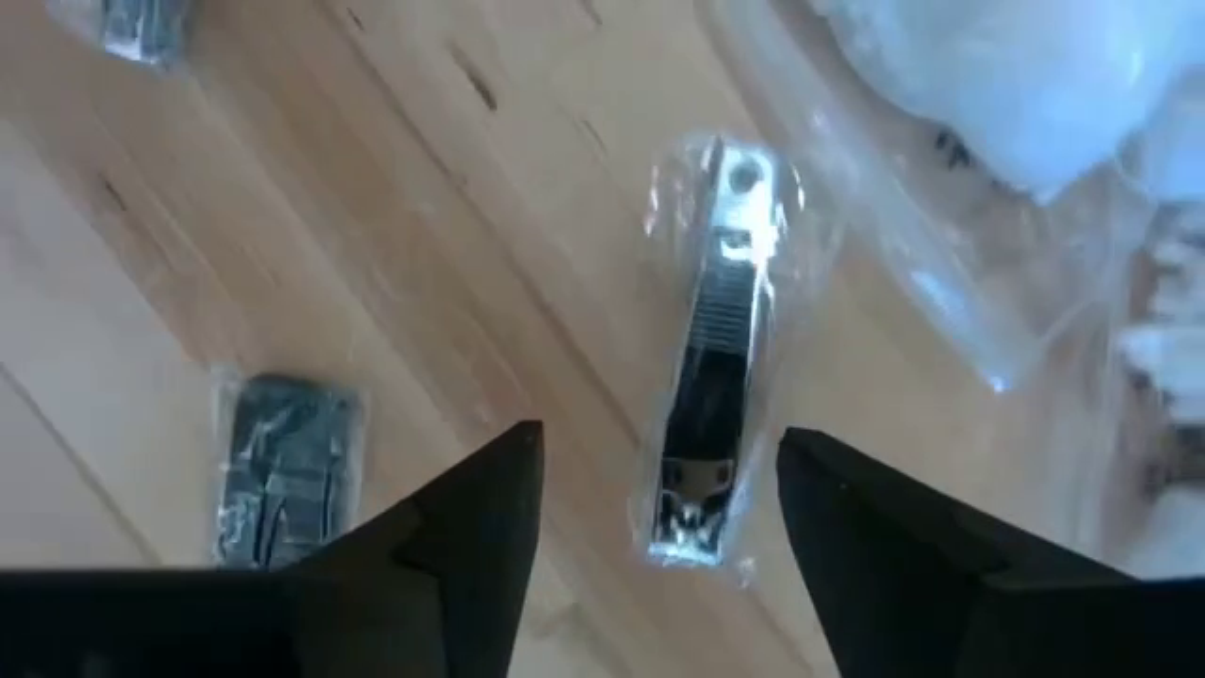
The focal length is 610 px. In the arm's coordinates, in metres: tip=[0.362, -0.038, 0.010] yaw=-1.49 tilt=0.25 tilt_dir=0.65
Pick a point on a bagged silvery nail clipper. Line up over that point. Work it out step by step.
Bagged silvery nail clipper: at (712, 405)
Where the gripper would land: (663, 431)
Gap right in the image ≈ 0.009 m
Gap up in the image ≈ 0.004 m
Image right, in the arm's axes = (cos(yaw), sin(yaw)) = (cos(-1.49), sin(-1.49)) = (0.081, -0.997)
Image up, in the arm's axes = (-sin(yaw), cos(yaw)) = (0.997, 0.081)
Move = gap right × image right + gap up × image up = 0.009 × (0.081, -0.997) + 0.004 × (0.997, 0.081) = (0.005, -0.009) m
New position = tip + move = (0.362, -0.038) + (0.005, -0.009) = (0.367, -0.047) m
Distance to move = √(0.005² + (-0.009)²) = 0.010 m
Already lined up (within 0.02 m)? 0.010 < 0.02, so yes
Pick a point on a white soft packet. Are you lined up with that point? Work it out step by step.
White soft packet: at (1027, 95)
Where the gripper would land: (663, 431)
Gap right in the image ≈ 0.054 m
Gap up in the image ≈ 0.058 m
Image right, in the arm's axes = (cos(yaw), sin(yaw)) = (cos(-1.49), sin(-1.49)) = (0.081, -0.997)
Image up, in the arm's axes = (-sin(yaw), cos(yaw)) = (0.997, 0.081)
Move = gap right × image right + gap up × image up = 0.054 × (0.081, -0.997) + 0.058 × (0.997, 0.081) = (0.062, -0.049) m
New position = tip + move = (0.362, -0.038) + (0.062, -0.049) = (0.424, -0.087) m
Distance to move = √(0.062² + (-0.049)²) = 0.079 m
Lined up (within 0.02 m)? 0.079 ≥ 0.02, so no
